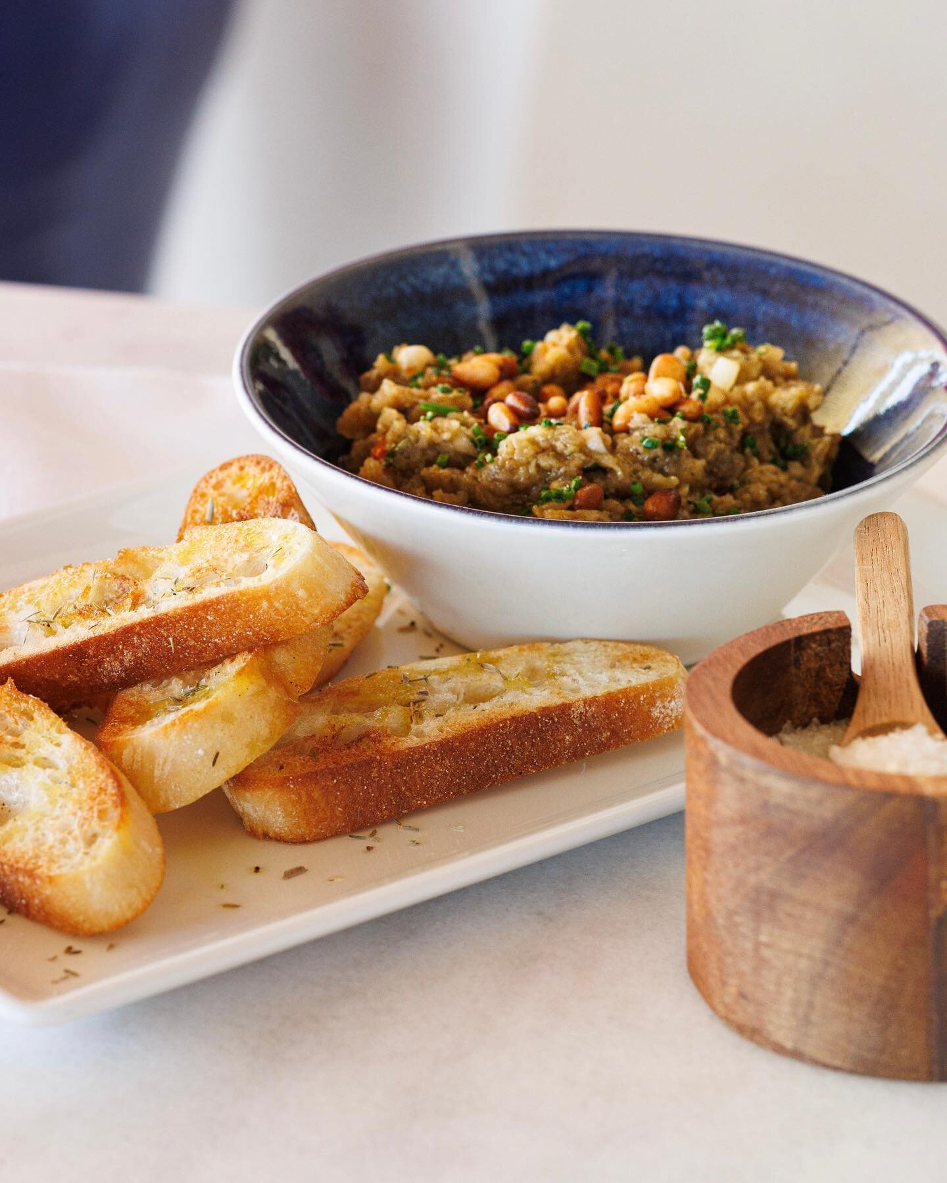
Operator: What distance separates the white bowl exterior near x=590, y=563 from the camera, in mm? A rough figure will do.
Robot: 505 mm.
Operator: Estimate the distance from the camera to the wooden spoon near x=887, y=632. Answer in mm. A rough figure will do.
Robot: 445 mm.
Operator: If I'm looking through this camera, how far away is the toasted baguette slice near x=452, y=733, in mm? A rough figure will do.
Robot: 490 mm.
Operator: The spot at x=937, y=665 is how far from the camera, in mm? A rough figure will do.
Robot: 440 mm.
